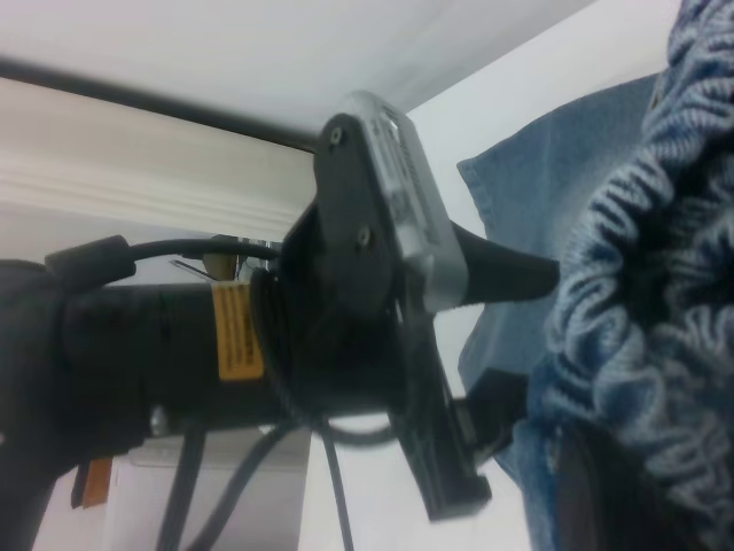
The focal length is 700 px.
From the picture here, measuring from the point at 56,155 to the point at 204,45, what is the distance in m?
0.27

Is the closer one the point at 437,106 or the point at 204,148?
the point at 437,106

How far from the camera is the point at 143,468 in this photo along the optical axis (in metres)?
2.95

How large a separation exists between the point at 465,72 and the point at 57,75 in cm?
51.4

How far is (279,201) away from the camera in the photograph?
1007mm

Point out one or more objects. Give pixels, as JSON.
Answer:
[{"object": "ruched waistband", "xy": [642, 287]}]

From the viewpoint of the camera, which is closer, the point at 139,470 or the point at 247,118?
the point at 247,118

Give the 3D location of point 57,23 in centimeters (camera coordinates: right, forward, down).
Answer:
(-31.4, 73.1, -26.9)

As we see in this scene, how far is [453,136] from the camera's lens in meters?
0.66

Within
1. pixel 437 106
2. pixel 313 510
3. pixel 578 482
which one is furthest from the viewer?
pixel 313 510

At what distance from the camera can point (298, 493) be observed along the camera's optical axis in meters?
3.17

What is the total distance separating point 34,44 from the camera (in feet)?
2.59

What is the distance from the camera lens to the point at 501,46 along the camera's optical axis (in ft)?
2.15

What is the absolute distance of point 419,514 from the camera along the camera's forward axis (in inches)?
24.12

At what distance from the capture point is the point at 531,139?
44.1 cm

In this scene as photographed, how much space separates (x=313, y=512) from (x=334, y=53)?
22.62 inches

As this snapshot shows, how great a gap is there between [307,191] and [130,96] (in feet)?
0.89

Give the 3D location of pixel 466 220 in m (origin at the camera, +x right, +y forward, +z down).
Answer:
(0.094, 0.619, -0.054)
